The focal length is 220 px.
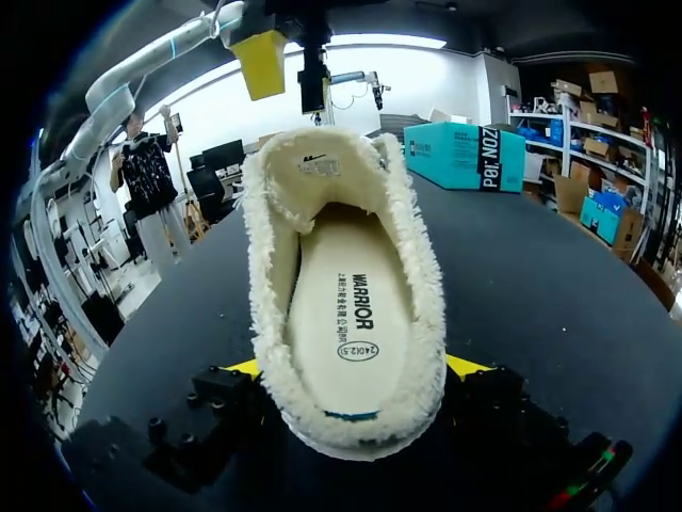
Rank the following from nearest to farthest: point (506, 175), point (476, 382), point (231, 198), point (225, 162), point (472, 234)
1. point (476, 382)
2. point (472, 234)
3. point (506, 175)
4. point (231, 198)
5. point (225, 162)

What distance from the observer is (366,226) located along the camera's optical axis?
160 mm

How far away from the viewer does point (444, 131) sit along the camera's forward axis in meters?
0.347

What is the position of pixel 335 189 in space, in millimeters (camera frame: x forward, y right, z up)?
(148, -14, 57)

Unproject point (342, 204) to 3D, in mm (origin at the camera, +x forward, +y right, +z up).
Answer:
(173, -10, 54)

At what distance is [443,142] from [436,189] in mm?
103

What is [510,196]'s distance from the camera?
0.389 meters

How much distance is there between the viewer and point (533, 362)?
0.094 meters

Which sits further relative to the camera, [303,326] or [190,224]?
[190,224]

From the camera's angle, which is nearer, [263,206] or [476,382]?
[476,382]

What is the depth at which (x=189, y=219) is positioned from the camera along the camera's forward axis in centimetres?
246.7

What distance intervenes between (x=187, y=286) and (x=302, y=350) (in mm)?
200

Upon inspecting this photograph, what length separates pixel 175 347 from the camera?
0.413ft

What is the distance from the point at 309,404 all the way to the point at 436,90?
3742 mm

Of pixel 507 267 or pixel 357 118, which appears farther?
pixel 357 118

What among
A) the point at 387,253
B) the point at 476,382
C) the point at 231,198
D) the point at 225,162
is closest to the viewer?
the point at 476,382

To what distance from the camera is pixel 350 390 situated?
0.072 metres

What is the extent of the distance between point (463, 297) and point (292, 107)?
11.129ft

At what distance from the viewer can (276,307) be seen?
8.4cm

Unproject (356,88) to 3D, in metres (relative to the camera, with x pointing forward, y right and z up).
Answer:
(2.210, 0.013, 2.412)

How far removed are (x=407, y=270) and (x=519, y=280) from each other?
0.469 ft

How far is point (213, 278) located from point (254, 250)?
15.7 cm

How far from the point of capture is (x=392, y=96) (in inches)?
95.85
